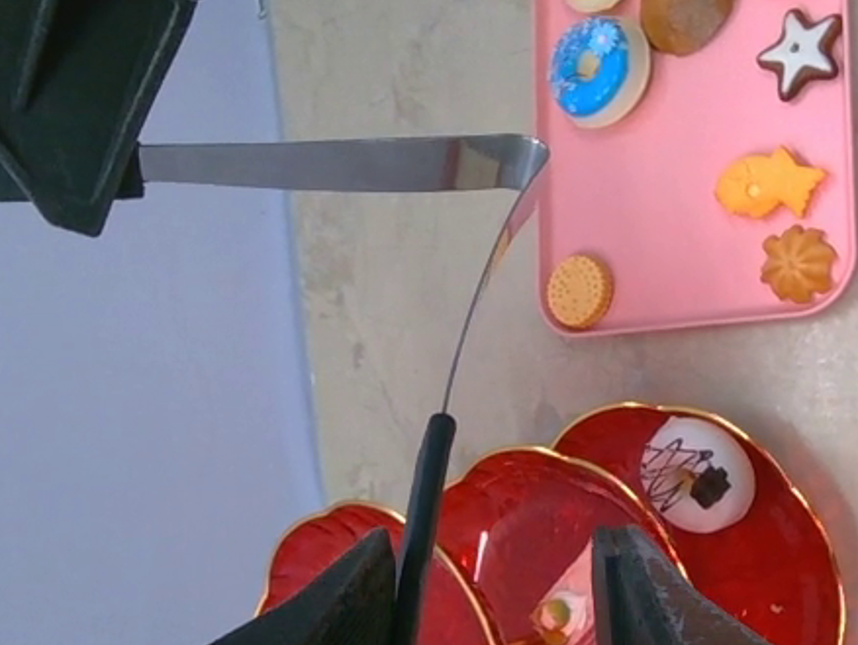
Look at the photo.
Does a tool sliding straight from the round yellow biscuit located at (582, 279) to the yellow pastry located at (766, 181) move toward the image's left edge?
no
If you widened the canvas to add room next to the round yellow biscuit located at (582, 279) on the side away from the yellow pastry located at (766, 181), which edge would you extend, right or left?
left
